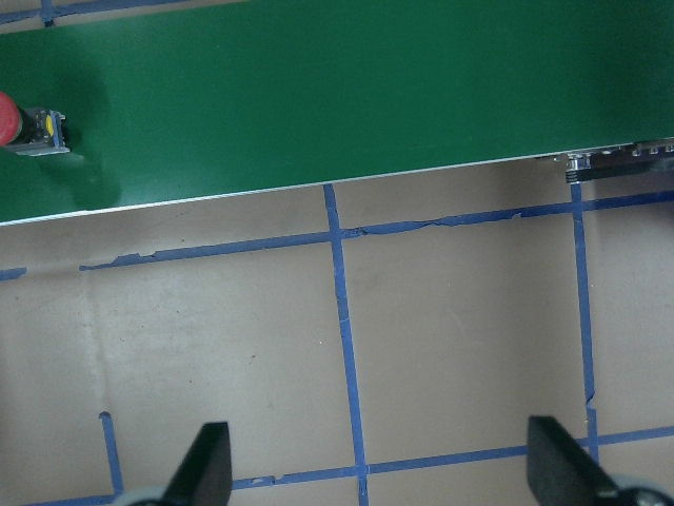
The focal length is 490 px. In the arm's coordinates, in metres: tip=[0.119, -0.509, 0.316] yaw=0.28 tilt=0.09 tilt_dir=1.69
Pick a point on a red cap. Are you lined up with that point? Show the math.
Red cap: pixel (11, 116)
Going straight down, the gripper lands at: (348, 305)
Error right in the image ≈ -0.232 m
Error up in the image ≈ 0.154 m
Image right, in the arm's axes = (cos(yaw), sin(yaw)) = (cos(0.28), sin(0.28)) = (0.961, 0.276)
Image up, in the arm's axes = (-sin(yaw), cos(yaw)) = (-0.276, 0.961)
Move = error right × image right + error up × image up = -0.232 × (0.961, 0.276) + 0.154 × (-0.276, 0.961) = (-0.265, 0.084) m
New position = tip + move = (0.119, -0.509) + (-0.265, 0.084) = (-0.146, -0.425) m
Length of the move = √((-0.265)² + 0.084²) = 0.278 m
Lined up (within 0.02 m)? 0.278 ≥ 0.02, so no
